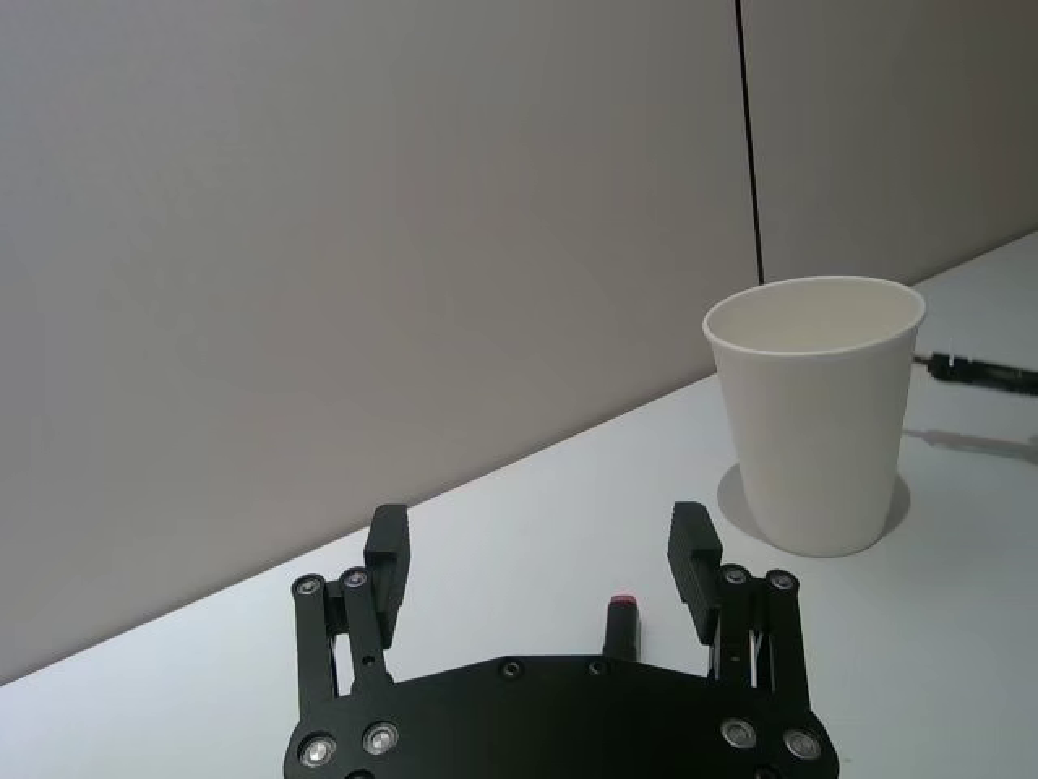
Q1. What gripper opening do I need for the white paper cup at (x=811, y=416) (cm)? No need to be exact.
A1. I'd estimate 8 cm.

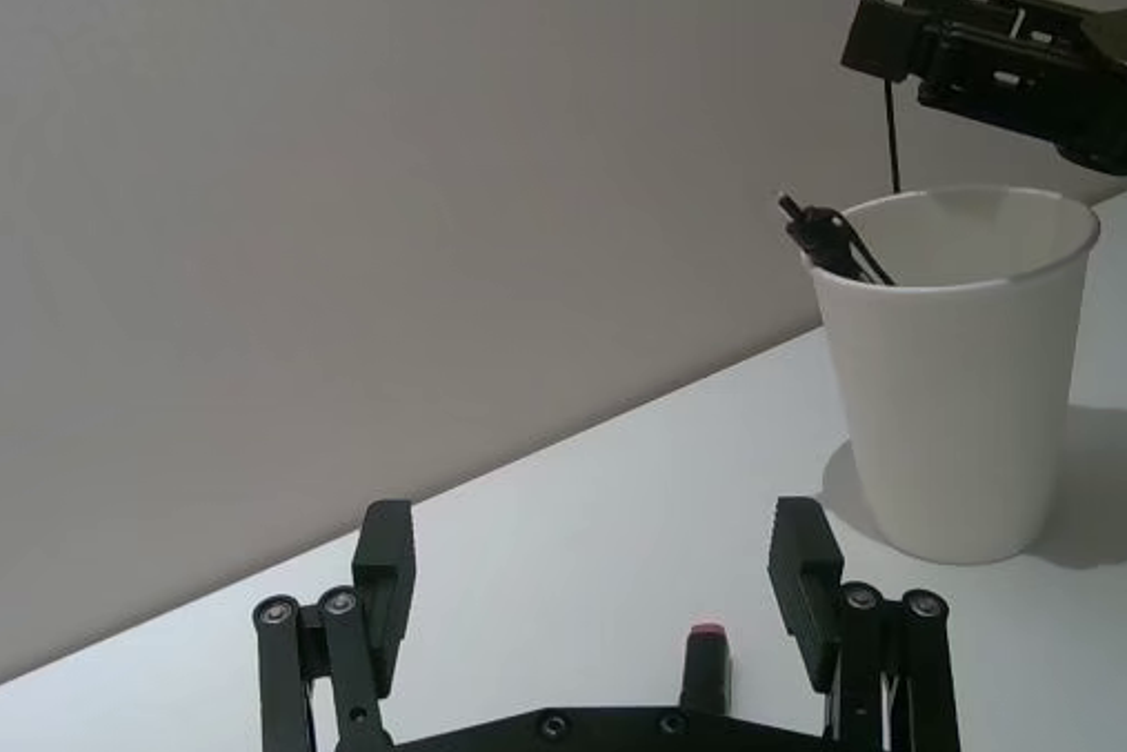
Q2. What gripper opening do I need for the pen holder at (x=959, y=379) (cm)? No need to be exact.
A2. I'd estimate 7 cm.

